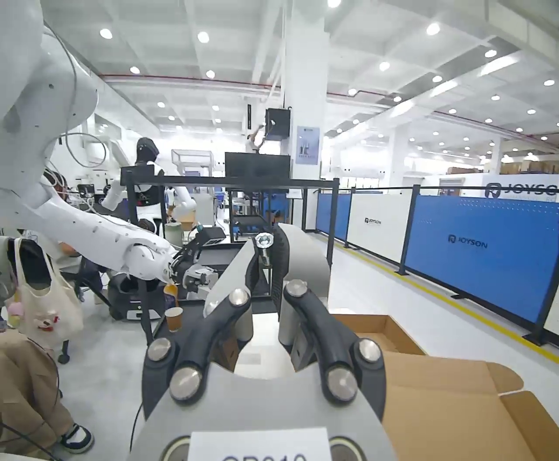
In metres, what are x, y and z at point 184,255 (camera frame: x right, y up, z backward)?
(-0.187, -0.065, -0.451)

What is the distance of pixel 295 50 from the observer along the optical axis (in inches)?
94.52

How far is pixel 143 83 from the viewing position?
4037 millimetres

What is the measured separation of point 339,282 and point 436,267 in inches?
36.44

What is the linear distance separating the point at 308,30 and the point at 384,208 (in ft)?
7.497

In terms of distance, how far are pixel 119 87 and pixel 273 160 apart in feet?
14.358

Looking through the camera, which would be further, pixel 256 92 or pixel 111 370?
pixel 256 92

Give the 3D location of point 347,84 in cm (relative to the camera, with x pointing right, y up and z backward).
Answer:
(150.0, 280.3, -407.3)

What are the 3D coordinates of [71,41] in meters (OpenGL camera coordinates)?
(-3.177, 2.918, -2.987)

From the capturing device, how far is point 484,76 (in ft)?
8.612

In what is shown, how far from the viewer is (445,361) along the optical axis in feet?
1.228

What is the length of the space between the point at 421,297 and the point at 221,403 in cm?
248.0

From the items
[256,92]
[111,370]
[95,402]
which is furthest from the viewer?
[256,92]

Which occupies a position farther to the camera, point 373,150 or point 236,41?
point 373,150

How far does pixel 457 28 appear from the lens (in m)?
2.425

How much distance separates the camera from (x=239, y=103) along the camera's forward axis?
15.794 ft

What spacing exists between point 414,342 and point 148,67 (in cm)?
538.1

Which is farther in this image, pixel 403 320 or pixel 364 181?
pixel 364 181

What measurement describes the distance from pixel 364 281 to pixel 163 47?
4634 millimetres

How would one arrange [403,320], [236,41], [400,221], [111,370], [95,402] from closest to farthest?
[95,402] → [111,370] → [403,320] → [400,221] → [236,41]

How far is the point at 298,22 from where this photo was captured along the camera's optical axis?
2.322 metres

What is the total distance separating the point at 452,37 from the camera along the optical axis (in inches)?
101.89

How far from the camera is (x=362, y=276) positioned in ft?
7.773
